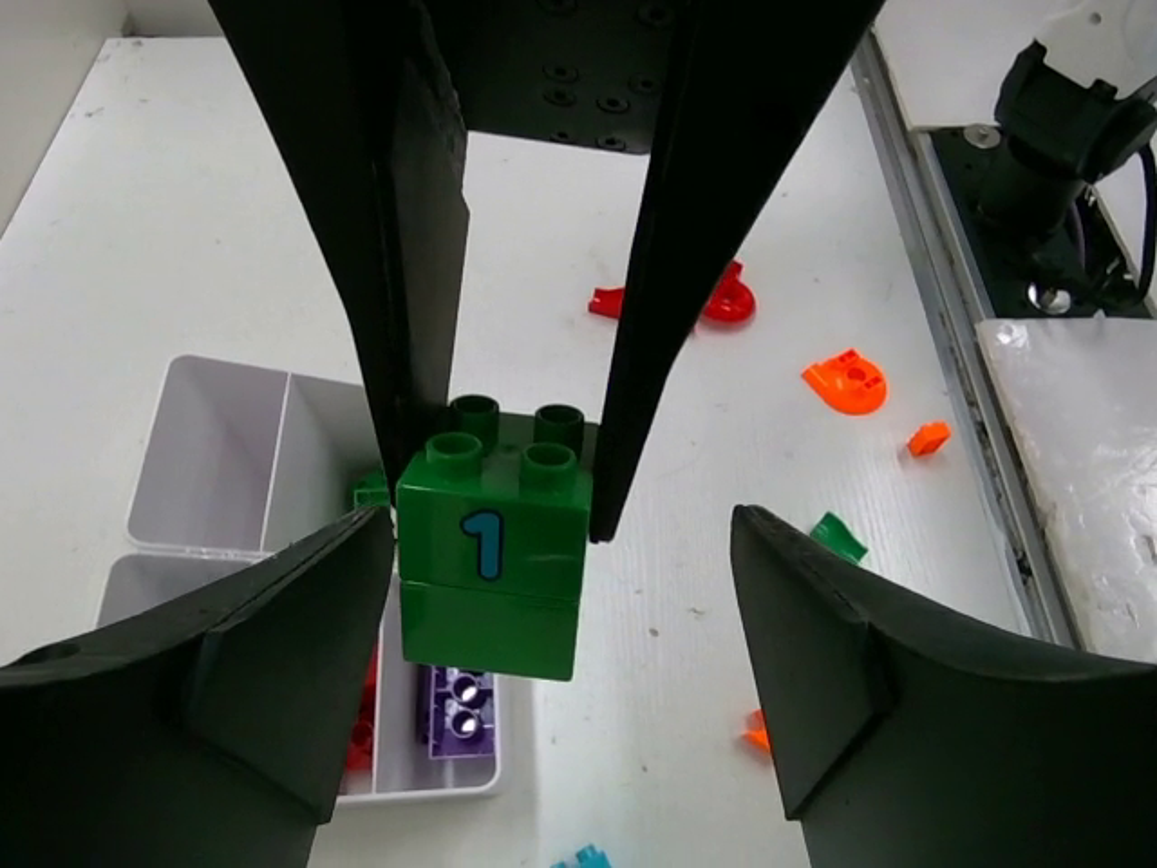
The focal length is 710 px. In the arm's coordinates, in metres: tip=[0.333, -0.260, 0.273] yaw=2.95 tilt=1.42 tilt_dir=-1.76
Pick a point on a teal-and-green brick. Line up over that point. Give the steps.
Teal-and-green brick: pixel (496, 492)
Where the gripper would land: (555, 520)
Error right in the image ≈ -0.007 m
Error up in the image ≈ -0.012 m, after correcting for the viewing angle (in raw pixels, the point is above the landing spot)
Image right, in the arm's axes = (cos(yaw), sin(yaw)) = (cos(2.95), sin(2.95)) = (-0.982, 0.190)
Image up, in the arm's axes = (-sin(yaw), cos(yaw)) = (-0.190, -0.982)
Move = error right * image right + error up * image up = -0.007 * (-0.982, 0.190) + (-0.012) * (-0.190, -0.982) = (0.009, 0.010) m
Target = tip + move = (0.333, -0.260) + (0.009, 0.010) = (0.342, -0.250) m
Distance to move = sqrt(0.009^2 + 0.010^2) = 0.013 m
Lined up to begin with (within 0.02 m)? 0.013 < 0.02, so yes
